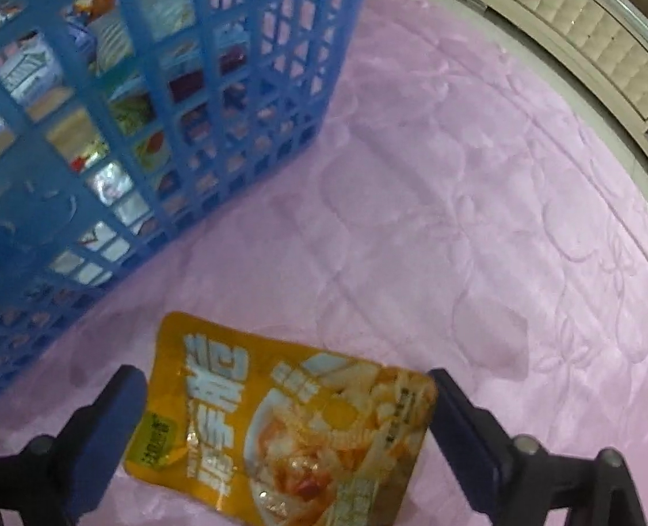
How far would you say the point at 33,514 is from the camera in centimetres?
3.4

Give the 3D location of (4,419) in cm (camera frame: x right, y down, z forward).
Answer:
(-12.2, 6.1, 8.4)

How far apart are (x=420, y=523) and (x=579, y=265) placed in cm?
13.2

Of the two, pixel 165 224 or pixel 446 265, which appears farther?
pixel 446 265

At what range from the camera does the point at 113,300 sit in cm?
10.7

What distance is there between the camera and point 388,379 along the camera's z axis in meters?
0.094

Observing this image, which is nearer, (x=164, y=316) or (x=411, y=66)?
(x=164, y=316)

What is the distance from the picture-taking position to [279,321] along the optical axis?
0.370 feet

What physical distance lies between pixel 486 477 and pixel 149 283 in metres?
0.119

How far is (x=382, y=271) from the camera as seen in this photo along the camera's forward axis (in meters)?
0.123

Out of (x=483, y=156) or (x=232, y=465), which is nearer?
(x=232, y=465)

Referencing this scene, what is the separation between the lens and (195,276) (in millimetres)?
114

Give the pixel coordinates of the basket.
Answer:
[61,123]

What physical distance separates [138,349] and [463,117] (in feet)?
0.571

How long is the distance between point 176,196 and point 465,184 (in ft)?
0.376

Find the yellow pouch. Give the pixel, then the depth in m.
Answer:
[281,436], 0.090 m

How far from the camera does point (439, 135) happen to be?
0.487ft

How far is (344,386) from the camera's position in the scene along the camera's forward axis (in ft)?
0.313

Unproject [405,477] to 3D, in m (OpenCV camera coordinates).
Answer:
(0.024, 0.058, 0.083)
